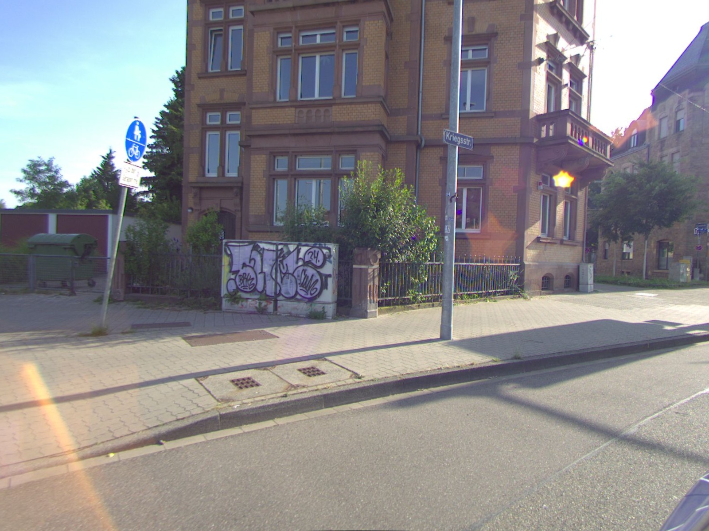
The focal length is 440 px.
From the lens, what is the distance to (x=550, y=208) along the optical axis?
50.0 ft

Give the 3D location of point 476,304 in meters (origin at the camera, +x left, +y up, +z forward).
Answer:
(-2.94, -0.90, 10.57)

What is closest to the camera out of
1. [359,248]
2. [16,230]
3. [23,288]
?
[359,248]

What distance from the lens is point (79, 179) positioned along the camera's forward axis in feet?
166

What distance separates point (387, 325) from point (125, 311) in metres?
5.00

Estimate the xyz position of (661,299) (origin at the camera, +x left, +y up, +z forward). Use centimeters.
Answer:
(-985, -106, 1397)

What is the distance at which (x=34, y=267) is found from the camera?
11716mm

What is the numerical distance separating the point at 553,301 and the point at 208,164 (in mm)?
13366

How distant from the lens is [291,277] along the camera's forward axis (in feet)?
27.8

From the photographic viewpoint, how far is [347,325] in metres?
7.47

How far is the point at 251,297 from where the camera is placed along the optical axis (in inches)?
345

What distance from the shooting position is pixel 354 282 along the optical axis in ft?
27.9

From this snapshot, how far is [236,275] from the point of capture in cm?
876

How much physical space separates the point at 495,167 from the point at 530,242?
2.54 metres

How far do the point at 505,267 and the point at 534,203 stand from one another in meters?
2.24

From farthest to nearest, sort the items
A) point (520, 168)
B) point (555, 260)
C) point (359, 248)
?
point (555, 260), point (520, 168), point (359, 248)

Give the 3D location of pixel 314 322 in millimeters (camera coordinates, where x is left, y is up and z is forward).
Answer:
(702, -960, 7762)

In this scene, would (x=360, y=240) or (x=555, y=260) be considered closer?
(x=360, y=240)

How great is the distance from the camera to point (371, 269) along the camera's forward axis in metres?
8.51

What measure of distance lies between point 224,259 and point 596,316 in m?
7.97

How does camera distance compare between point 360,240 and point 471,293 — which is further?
point 471,293

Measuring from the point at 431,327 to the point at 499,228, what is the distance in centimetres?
721

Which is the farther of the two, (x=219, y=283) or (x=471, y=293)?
(x=471, y=293)
